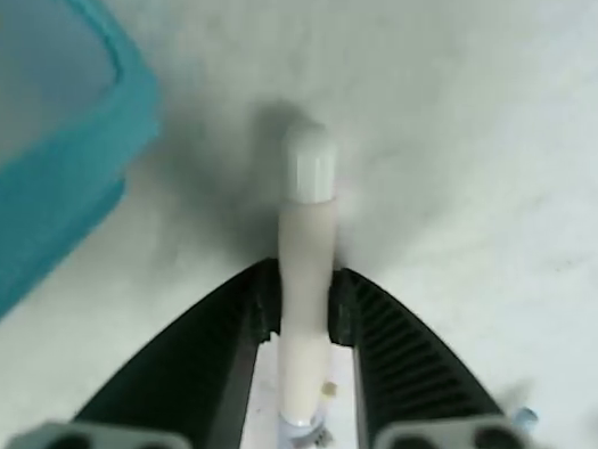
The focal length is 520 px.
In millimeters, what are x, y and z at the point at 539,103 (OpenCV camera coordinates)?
(58, -29, 123)

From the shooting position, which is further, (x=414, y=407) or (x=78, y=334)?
(x=78, y=334)

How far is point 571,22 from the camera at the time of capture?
116 mm

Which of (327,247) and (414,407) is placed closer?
(414,407)

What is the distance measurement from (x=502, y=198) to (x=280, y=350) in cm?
7.0

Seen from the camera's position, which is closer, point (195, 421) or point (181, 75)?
point (195, 421)

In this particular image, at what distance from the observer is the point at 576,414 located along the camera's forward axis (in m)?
0.16

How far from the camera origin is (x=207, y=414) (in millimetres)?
88

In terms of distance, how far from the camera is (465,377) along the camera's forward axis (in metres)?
0.10

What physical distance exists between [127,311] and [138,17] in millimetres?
76

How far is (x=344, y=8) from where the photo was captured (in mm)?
113

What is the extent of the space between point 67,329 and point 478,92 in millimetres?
124

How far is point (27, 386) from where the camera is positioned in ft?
0.50

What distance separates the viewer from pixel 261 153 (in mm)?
126

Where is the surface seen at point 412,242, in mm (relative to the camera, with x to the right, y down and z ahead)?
(30, 5, 137)

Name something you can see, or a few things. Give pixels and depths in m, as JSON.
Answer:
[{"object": "white pen", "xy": [310, 173], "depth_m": 0.123}]

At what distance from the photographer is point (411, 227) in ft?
0.44

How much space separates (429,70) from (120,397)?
9.4 centimetres
